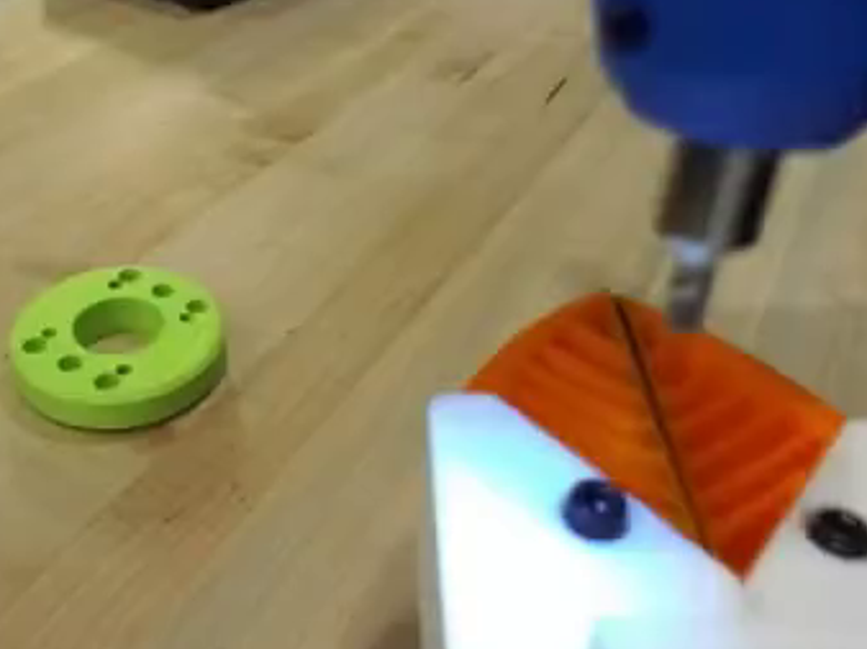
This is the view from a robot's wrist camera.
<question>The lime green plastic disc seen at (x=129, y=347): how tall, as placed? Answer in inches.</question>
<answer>It stands 0.8 in high.</answer>
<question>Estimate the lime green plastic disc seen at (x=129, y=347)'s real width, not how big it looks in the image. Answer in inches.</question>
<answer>Just about 3.3 in.</answer>
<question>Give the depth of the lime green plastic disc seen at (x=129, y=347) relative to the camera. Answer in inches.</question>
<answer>Somewhere near 16.3 in.</answer>
